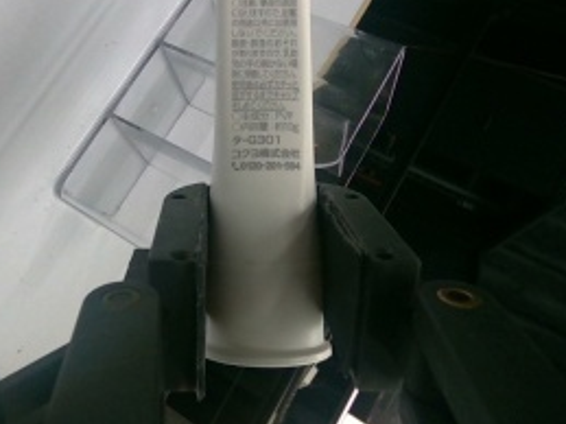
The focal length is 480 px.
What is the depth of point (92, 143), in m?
0.210
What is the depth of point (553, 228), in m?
2.270
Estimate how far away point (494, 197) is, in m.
2.162
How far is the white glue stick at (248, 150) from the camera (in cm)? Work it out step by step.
Real size ≈ 1.7 cm
Edge pixels: (215, 150), (311, 150)
Size in pixels = 311 − 215 = 96 px
Depth = focal length × real size / size in pixels = 480 × 1.7 / 96 = 8.5 cm
